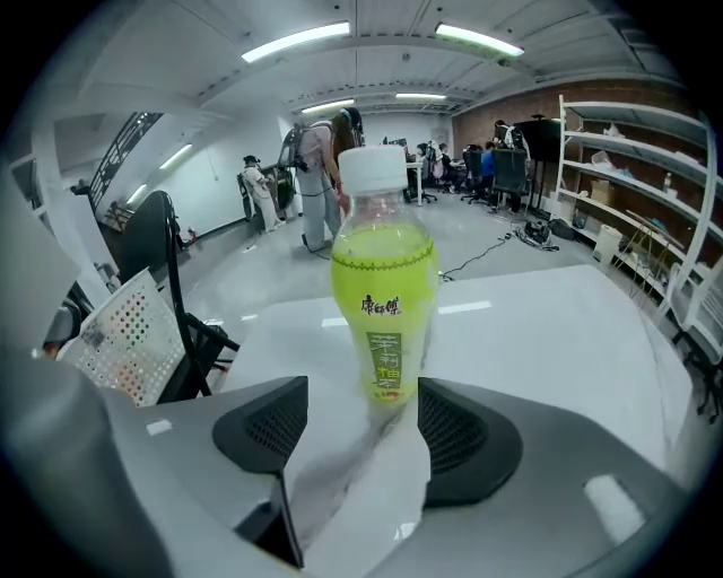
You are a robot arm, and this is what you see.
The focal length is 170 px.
the spot at pixel x=455, y=230 or the spot at pixel x=311, y=423 farther away: spot at pixel x=455, y=230
Euclidean the spot at pixel x=231, y=286–the spot at pixel x=333, y=392 (m): 1.89
the spot at pixel x=333, y=392 depth (from camera) (m): 0.20
